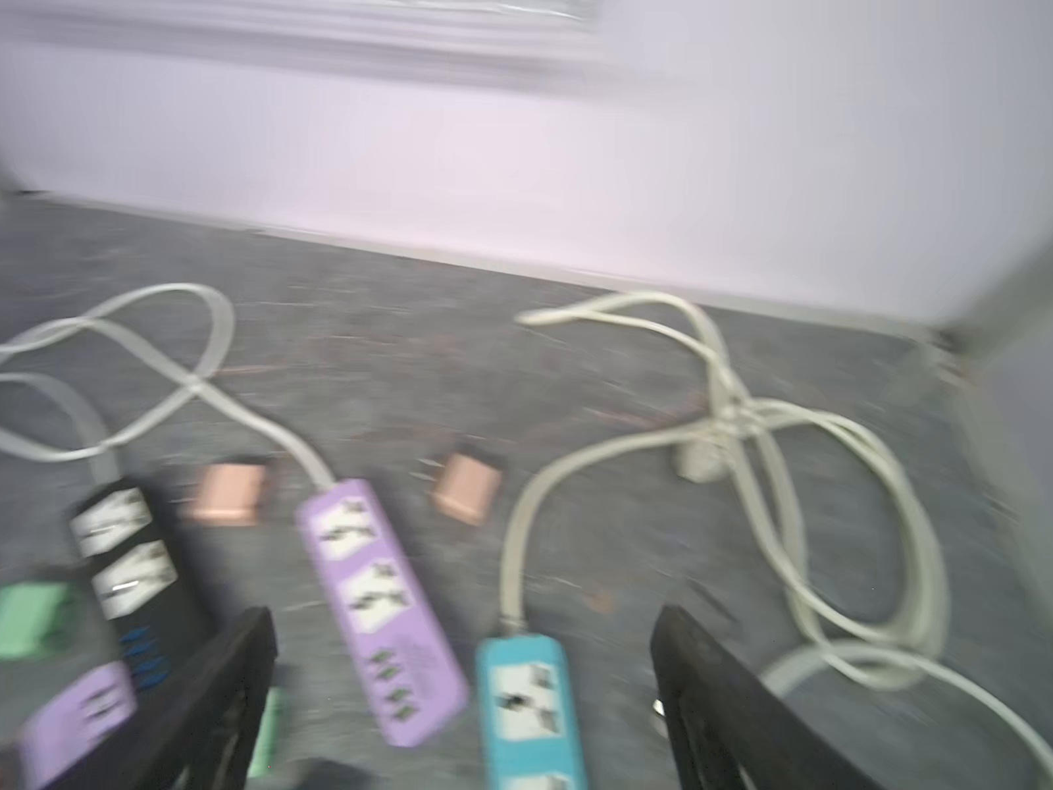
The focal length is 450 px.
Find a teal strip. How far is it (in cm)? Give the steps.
Pixel: (528, 698)
Edge pixels: (480, 721), (574, 709)
Apparent size = √((574 - 480)² + (721 - 709)²) = 95 px
Actual size ≈ 5.5 cm
Depth = focal length × actual size / apparent size = 450 × 5.5 / 95 = 26.1 cm
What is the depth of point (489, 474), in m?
0.347
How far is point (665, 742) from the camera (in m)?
0.275
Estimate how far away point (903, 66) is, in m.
0.337
